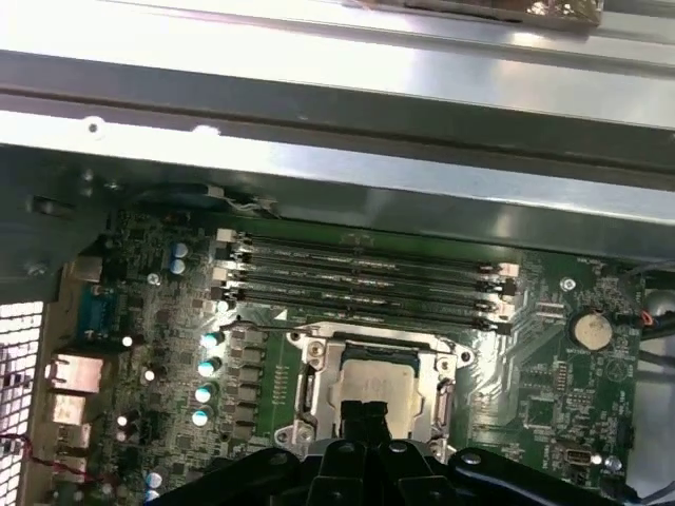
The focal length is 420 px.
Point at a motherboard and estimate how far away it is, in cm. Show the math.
Location: (230, 329)
Endpoints: (58, 355), (636, 355)
Apparent size = 636 - 58 = 578 px
Actual size ≈ 30.2 cm
Depth = focal length * actual size / apparent size = 420 * 30.2 / 578 = 21.9 cm
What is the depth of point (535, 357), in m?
0.229
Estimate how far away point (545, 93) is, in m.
0.257
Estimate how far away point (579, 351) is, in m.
0.229
